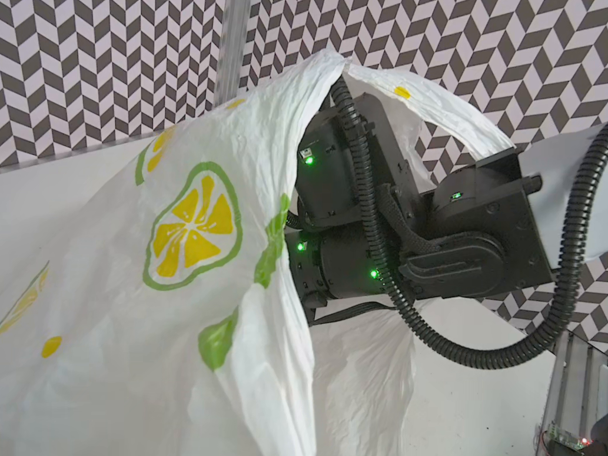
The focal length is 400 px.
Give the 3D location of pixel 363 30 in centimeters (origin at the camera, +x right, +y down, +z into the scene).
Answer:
(9.3, -28.3, 63.2)

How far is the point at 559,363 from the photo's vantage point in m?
0.554

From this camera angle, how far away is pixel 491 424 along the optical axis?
442 mm

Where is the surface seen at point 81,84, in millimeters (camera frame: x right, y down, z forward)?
(-314, -187, 562)

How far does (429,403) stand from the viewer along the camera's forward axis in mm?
438

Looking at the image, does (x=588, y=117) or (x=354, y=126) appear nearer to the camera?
(x=354, y=126)

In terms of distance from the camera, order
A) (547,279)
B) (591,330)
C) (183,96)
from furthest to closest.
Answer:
(183,96)
(591,330)
(547,279)

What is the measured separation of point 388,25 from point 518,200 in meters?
0.493

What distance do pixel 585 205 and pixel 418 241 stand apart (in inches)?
3.02

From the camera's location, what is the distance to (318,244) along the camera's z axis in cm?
27.6

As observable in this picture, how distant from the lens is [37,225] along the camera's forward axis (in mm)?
457

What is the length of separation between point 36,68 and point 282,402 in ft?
1.914

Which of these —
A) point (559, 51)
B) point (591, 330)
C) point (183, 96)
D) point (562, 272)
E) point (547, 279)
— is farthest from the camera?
point (183, 96)

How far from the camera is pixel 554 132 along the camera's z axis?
54.9 centimetres

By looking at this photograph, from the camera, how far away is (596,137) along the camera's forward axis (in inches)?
7.55

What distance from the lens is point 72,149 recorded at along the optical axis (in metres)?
0.593

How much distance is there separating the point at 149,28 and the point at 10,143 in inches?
9.94

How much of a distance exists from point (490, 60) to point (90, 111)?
1.885ft

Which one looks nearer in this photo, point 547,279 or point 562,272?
point 562,272

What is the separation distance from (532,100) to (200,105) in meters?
0.553

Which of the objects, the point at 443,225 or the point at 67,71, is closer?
the point at 443,225

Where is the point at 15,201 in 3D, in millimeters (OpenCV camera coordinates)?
(-352, -28, 475)

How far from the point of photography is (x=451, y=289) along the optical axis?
22.5 centimetres
